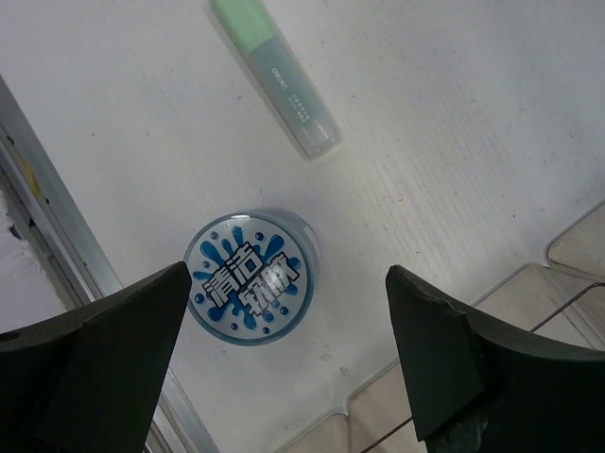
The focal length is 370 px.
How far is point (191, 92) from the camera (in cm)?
23.6
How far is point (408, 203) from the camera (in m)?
0.23
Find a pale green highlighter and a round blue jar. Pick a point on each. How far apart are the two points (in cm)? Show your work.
Pale green highlighter: pixel (255, 33), depth ≈ 21.5 cm
Round blue jar: pixel (252, 260), depth ≈ 17.1 cm
Difference across the image ≈ 12.9 cm
Depth difference = 21.5 - 17.1 = 4.4 cm
Straight-line distance = √(difference across the image² + depth difference²) = √(12.9² + 4.4²) = 13.6 cm
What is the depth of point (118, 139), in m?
0.24
